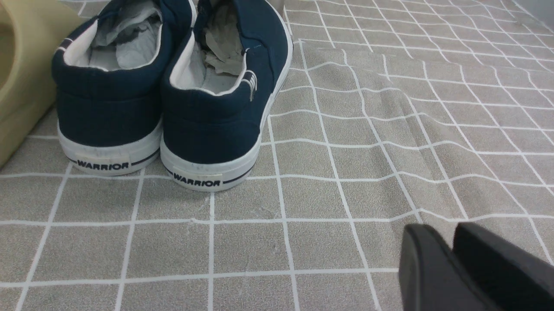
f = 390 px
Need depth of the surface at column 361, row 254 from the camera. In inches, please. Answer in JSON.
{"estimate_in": 9.8}
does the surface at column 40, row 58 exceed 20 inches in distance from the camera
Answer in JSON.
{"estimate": false}
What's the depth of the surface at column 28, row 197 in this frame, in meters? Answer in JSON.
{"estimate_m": 0.248}
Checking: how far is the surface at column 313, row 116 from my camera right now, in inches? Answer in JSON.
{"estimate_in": 13.7}
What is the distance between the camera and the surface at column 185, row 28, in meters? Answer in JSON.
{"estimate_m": 0.313}
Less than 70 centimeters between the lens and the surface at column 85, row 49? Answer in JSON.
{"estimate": true}
